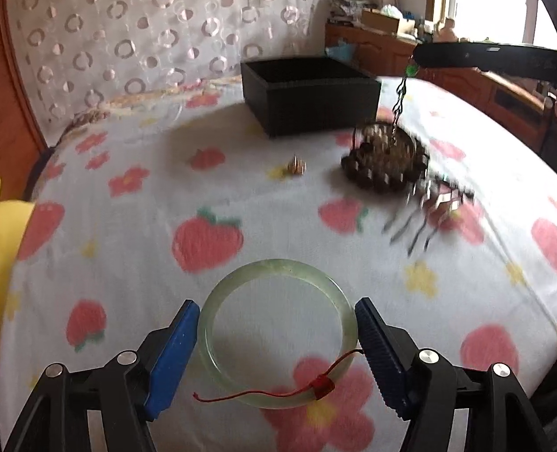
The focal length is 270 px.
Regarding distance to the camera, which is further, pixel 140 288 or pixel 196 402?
pixel 140 288

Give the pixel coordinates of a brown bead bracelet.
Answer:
[385,162]

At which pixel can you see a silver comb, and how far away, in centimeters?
[429, 211], 19.3 centimeters

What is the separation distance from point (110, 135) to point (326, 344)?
356 millimetres

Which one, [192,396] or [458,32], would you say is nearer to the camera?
[192,396]

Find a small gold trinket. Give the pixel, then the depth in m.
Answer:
(296,165), 0.224 m

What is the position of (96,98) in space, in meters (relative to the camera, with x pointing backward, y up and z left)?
(-1.530, 0.960, 1.345)

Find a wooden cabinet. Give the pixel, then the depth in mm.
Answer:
(478, 83), 960 mm

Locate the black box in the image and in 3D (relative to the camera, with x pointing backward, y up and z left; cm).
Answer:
(310,96), at (-24.0, 12.4, -3.0)

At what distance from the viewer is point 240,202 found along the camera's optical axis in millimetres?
201

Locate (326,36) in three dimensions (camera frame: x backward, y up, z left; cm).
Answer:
(-188.8, 161.3, -40.7)

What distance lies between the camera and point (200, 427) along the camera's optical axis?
0.099 metres

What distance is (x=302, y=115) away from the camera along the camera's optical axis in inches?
10.00

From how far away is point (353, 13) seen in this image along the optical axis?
157.9cm

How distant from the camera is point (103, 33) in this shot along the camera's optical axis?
1.230 meters

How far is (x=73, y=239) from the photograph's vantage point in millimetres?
179

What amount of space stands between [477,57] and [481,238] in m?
0.136

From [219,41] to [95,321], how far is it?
212.8 cm

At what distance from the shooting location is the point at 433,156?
250mm

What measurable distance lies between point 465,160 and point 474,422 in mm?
286

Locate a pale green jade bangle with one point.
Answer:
[276,269]

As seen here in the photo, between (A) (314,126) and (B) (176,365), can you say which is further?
(A) (314,126)

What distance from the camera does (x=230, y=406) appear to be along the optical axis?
107 mm
